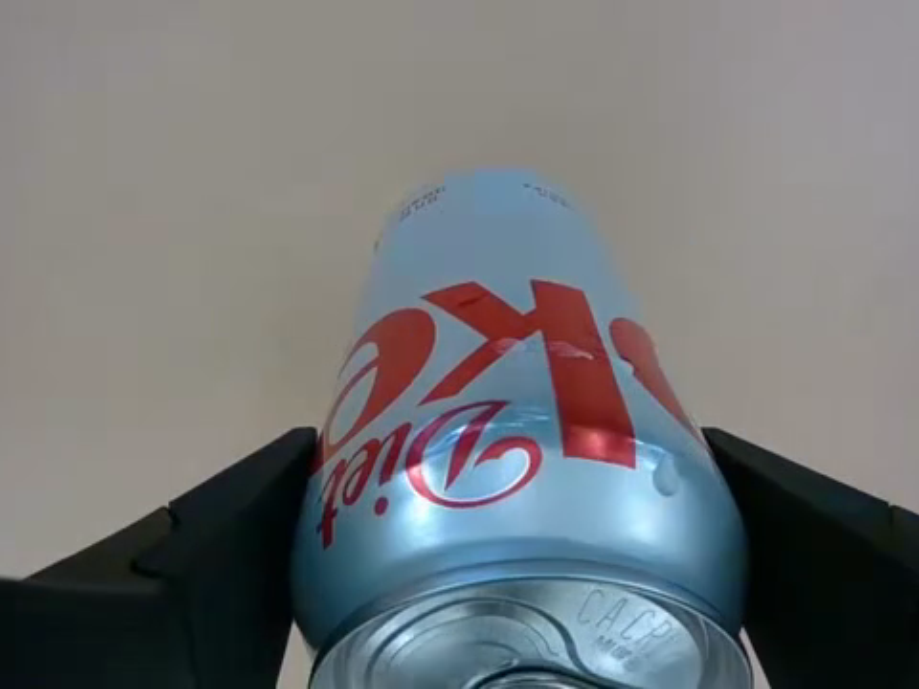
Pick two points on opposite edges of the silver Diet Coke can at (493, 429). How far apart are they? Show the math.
Physical size ≈ 5.1 cm
Edge pixels: (322, 429), (697, 429)
Size in pixels = 697 - 322 = 375 px
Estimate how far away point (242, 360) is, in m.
0.218
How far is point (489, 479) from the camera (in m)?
0.068
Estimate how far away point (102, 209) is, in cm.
20.6
